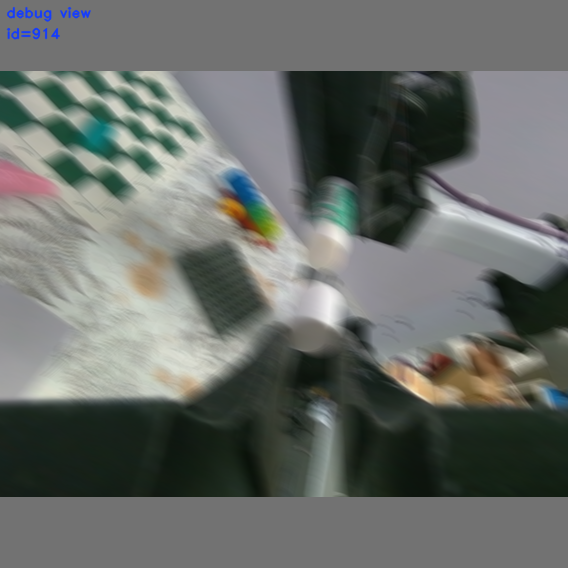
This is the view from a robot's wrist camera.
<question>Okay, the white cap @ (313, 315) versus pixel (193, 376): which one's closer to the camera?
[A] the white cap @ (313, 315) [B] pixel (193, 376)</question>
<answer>[A]</answer>
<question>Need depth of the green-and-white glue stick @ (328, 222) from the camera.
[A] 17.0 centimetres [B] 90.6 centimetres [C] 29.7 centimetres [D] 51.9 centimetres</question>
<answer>[A]</answer>
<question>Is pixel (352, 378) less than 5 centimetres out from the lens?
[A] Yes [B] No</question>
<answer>[B]</answer>
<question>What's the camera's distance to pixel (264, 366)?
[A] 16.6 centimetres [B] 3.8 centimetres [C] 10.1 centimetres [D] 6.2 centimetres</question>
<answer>[C]</answer>
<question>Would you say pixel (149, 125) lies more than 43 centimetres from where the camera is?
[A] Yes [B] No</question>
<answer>[A]</answer>
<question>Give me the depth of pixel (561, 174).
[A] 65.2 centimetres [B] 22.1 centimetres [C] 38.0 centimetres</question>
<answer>[A]</answer>
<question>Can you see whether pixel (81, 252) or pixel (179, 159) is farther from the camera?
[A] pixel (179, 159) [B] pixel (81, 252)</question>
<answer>[A]</answer>
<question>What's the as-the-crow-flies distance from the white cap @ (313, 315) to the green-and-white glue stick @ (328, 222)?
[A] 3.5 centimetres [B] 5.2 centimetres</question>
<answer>[B]</answer>
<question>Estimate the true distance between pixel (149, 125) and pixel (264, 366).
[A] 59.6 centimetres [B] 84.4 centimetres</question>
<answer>[A]</answer>
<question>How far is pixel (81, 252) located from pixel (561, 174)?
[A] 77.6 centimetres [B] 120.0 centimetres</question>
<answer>[A]</answer>
